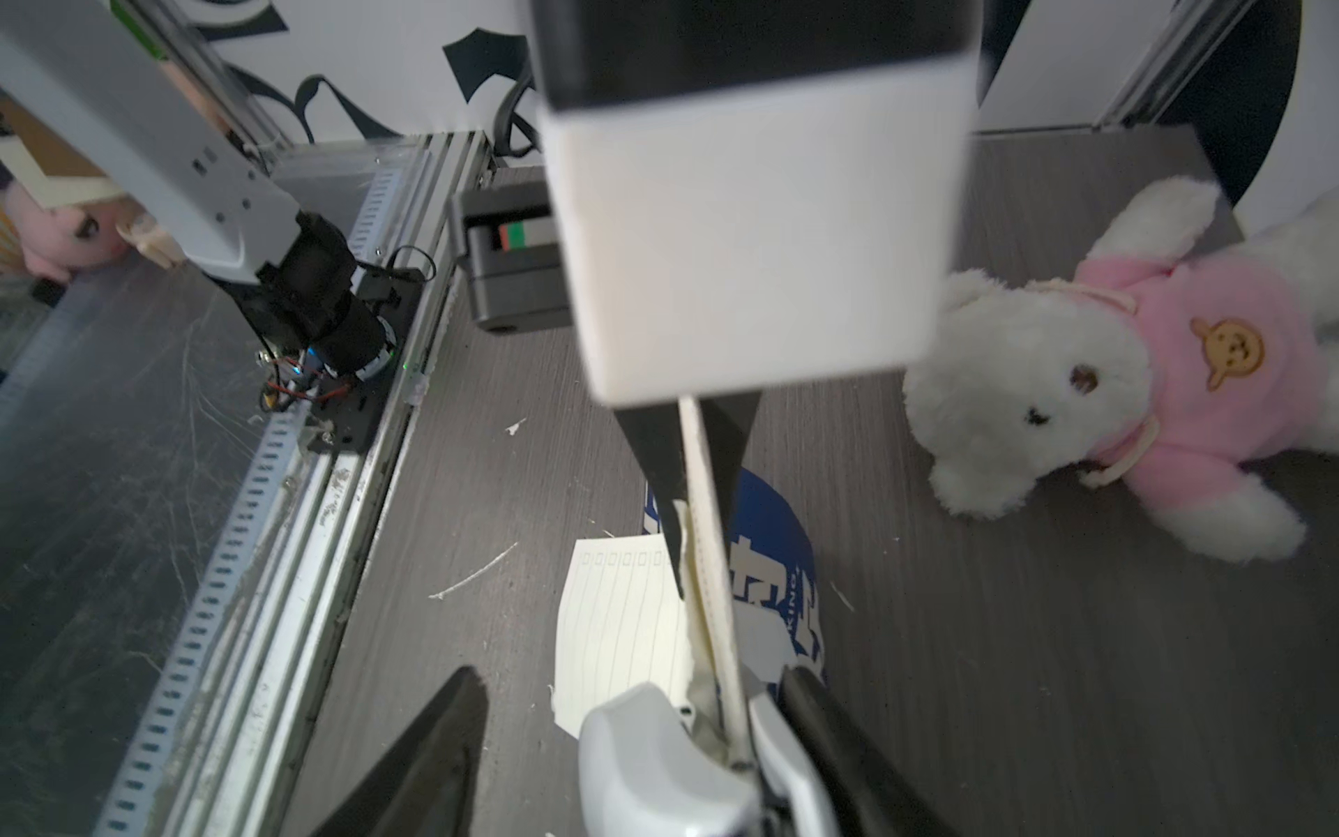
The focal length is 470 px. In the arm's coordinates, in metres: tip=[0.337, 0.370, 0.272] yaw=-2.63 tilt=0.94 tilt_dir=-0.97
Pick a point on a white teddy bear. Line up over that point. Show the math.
White teddy bear: at (1051, 378)
Going straight down, the gripper lands at: (691, 683)
Gap right in the picture ~ 0.213 m
Gap up in the picture ~ 0.146 m
Picture right, in the arm's axes = (cos(yaw), sin(yaw)) = (cos(-2.63), sin(-2.63)) = (-0.872, -0.490)
Picture up, in the arm's axes = (-sin(yaw), cos(yaw)) = (0.490, -0.872)
Move = gap right * picture right + gap up * picture up = 0.213 * (-0.872, -0.490) + 0.146 * (0.490, -0.872) = (-0.114, -0.232) m
New position = tip + move = (0.337, 0.370) + (-0.114, -0.232) = (0.223, 0.138) m
Length of the move = sqrt((-0.114)**2 + (-0.232)**2) = 0.258 m
Lined up before moving (within 0.02 m)? 0.258 >= 0.02, so no
